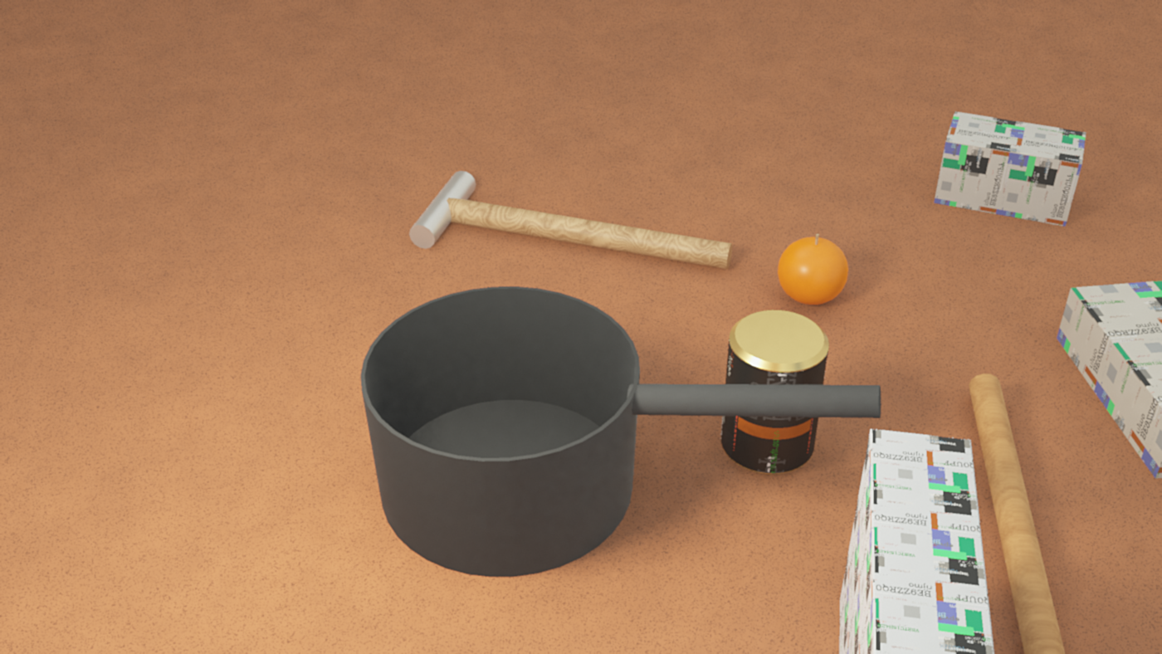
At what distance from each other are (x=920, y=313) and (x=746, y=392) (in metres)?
0.355

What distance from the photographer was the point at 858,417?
83.9cm

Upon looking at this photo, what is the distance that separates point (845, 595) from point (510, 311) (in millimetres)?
338

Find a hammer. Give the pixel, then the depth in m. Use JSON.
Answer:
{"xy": [558, 228], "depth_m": 1.227}

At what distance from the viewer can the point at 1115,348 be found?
3.330 ft

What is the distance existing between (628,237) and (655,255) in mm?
31

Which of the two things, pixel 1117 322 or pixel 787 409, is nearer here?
pixel 787 409

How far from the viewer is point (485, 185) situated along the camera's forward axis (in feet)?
4.369

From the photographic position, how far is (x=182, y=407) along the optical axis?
3.423ft

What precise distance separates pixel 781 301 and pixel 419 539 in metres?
0.436

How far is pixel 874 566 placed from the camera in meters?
0.689

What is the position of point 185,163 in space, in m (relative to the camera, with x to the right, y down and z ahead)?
(-0.432, -0.179, 1.373)

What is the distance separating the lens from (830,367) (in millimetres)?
1083

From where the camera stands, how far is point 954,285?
1.180m

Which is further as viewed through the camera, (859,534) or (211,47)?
(211,47)

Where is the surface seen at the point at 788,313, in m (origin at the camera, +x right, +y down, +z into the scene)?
(0.158, -0.010, 0.960)

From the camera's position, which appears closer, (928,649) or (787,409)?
(928,649)

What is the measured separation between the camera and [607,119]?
145.1 cm

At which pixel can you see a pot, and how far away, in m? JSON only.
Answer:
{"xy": [525, 403], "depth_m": 1.040}
